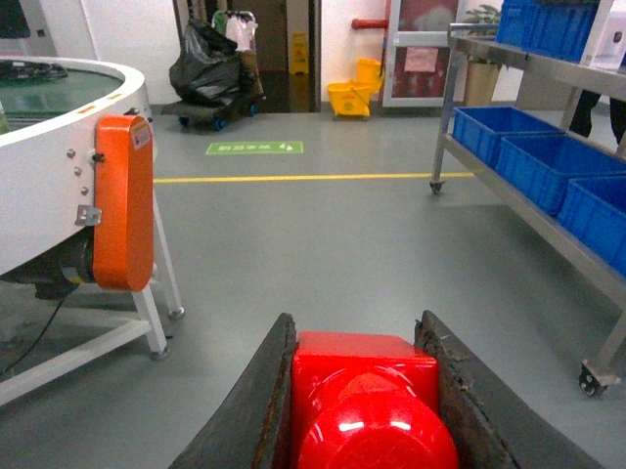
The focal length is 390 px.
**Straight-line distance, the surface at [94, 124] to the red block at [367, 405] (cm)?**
108.4

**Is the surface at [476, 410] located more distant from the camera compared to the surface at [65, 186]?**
nope

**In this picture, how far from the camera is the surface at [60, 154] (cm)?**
85.4

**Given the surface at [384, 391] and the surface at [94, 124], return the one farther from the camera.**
surface at [94, 124]

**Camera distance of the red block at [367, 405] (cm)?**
6.8

